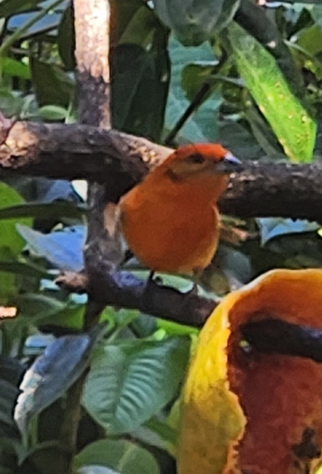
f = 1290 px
Operator: please estimate depth for the large green leaf located at (274, 96)
Measure in inches. Reply in plain English.
Robot: I'd estimate 32.2 inches.
Operator: How far is point (317, 198) from where the picture was taken? Measure in inches. Reply in plain English.
Robot: Roughly 26.5 inches from the viewpoint.
Operator: Figure out whether point (92, 151) or point (155, 355) is nearer the camera. Reply in plain English.
Robot: Looks like point (92, 151).
Operator: Tell me the distance between the camera and point (259, 398). Measure in inches. Reply in plain English.
Robot: Close to 27.3 inches.
Operator: how far point (259, 398) from the large green leaf located at (274, 96)
Measure in inches. Reply in plain English.
Robot: Close to 8.5 inches.
